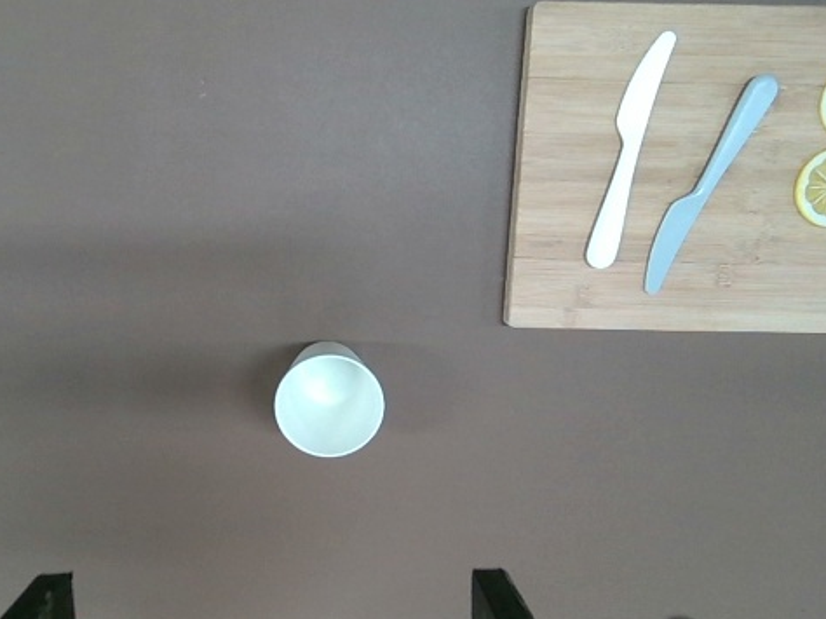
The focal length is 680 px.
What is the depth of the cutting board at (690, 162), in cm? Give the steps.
True size: about 24.1 cm
Opposite edges: (687, 328), (693, 6)
Apparent size = sqrt((693 - 687)^2 + (328 - 6)^2) = 322 px
Depth = focal length * true size / apparent size = 680 * 24.1 / 322 = 50.9 cm
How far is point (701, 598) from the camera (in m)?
0.606
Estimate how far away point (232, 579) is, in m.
0.597
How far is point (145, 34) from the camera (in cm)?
49.6
